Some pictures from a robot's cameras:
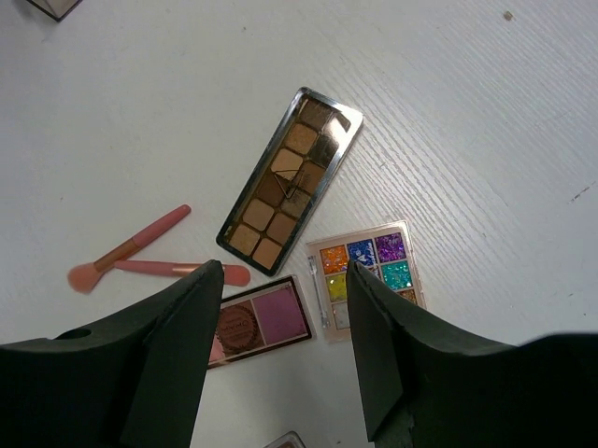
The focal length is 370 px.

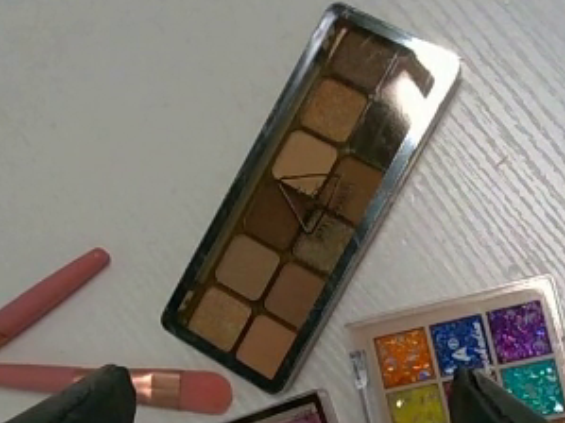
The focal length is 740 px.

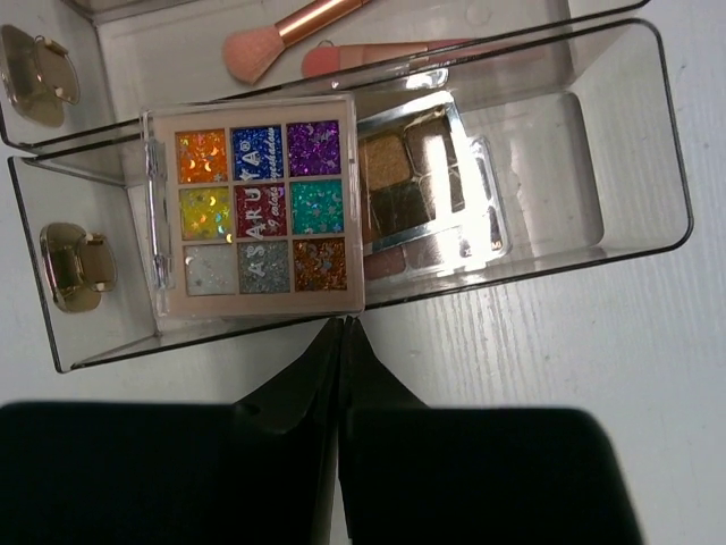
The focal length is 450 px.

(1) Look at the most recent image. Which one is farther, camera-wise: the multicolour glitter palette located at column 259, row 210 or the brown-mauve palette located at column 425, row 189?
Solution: The brown-mauve palette
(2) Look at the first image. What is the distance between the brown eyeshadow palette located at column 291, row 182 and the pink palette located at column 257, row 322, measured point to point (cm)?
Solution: 10.3cm
